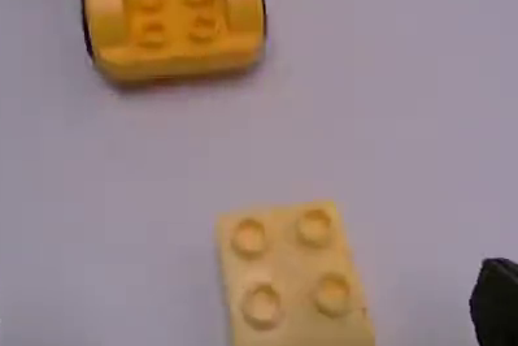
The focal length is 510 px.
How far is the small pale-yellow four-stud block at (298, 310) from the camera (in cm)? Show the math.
Actual span ≈ 3.1 cm
Endpoints: (229, 320), (366, 301)
Span in pixels = √((366 − 229)² + (320 − 301)²) = 138 px
Distance = focal length × actual span / span in pixels = 510 × 3.1 / 138 = 11.5 cm
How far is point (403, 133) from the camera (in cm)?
16.7
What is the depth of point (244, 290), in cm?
11.6
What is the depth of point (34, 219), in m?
0.15
